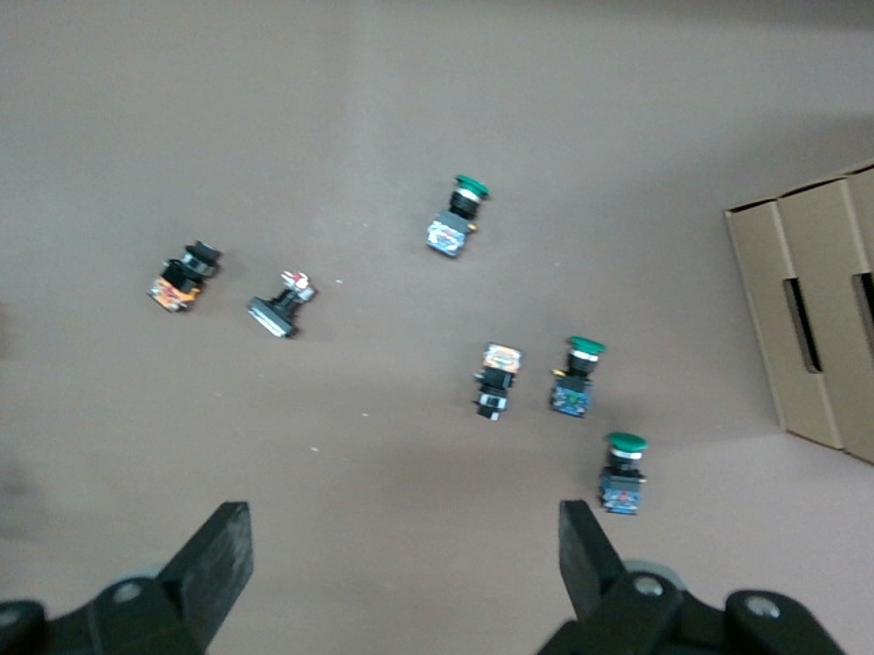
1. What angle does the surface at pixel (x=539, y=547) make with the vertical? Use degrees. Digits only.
90
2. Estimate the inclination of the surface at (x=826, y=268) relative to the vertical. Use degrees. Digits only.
2
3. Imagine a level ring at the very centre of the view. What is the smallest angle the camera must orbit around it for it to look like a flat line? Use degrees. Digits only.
86
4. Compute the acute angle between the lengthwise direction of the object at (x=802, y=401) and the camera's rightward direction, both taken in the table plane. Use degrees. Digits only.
74
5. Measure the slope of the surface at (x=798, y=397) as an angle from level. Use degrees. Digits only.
89
